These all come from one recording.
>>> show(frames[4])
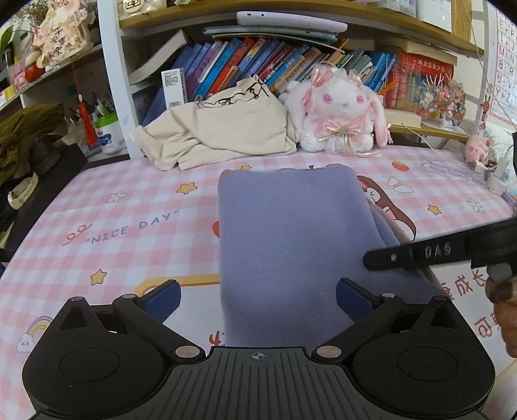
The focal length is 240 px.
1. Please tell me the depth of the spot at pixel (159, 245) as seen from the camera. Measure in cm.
28.6cm
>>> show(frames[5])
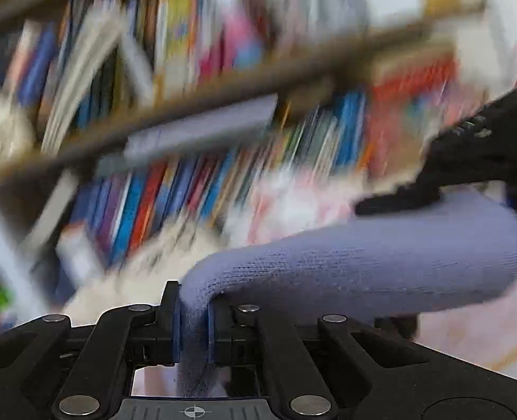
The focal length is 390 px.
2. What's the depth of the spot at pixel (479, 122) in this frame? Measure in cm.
20.4cm
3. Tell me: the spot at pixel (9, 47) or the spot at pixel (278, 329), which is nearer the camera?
the spot at pixel (278, 329)
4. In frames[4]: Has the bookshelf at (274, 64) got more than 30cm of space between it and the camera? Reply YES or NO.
YES
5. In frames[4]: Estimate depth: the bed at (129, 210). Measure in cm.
34.8cm
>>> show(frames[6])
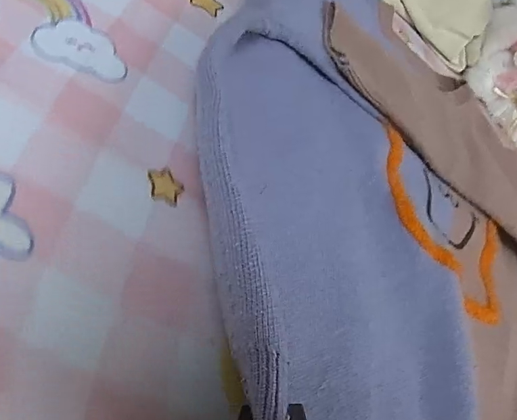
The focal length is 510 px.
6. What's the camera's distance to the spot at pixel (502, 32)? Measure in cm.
55.1cm
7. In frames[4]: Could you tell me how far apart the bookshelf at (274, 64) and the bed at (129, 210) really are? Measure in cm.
42.8cm
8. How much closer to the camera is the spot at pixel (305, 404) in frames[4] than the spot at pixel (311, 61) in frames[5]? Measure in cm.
50.9cm
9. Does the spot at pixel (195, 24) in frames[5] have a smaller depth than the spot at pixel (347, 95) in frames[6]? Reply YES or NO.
NO
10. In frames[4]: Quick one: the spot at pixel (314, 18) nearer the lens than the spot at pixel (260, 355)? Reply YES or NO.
NO
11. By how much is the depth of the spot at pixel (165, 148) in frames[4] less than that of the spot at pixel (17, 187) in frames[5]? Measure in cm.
18.4cm
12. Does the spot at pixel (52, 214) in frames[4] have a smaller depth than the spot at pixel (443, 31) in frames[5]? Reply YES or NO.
YES
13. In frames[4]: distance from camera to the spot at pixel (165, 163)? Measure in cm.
43.5cm
